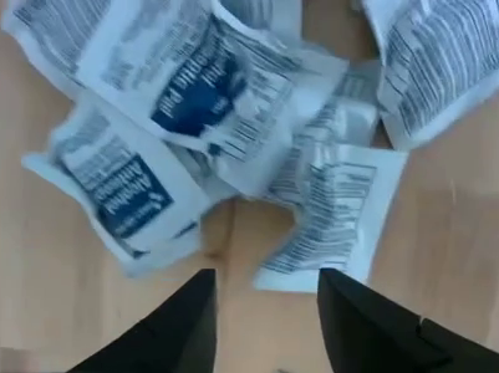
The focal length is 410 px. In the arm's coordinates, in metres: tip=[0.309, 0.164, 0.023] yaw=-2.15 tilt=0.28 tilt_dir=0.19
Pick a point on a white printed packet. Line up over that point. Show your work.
White printed packet: at (459, 45)
Spot straight below the gripper: (282, 279)
Offset right in the picture ≈ 0.045 m
Offset up in the picture ≈ 0.065 m
Picture right, in the arm's axes = (cos(yaw), sin(yaw)) = (cos(-2.15), sin(-2.15)) = (-0.547, -0.837)
Picture up, in the arm's axes = (-sin(yaw), cos(yaw)) = (0.837, -0.547)
Move = offset right × picture right + offset up × picture up = 0.045 × (-0.547, -0.837) + 0.065 × (0.837, -0.547) = (0.030, -0.073) m
New position = tip + move = (0.309, 0.164) + (0.030, -0.073) = (0.339, 0.091) m
Distance to move = √(0.030² + (-0.073)²) = 0.079 m
Already lined up (within 0.02 m)? 0.079 ≥ 0.02, so no
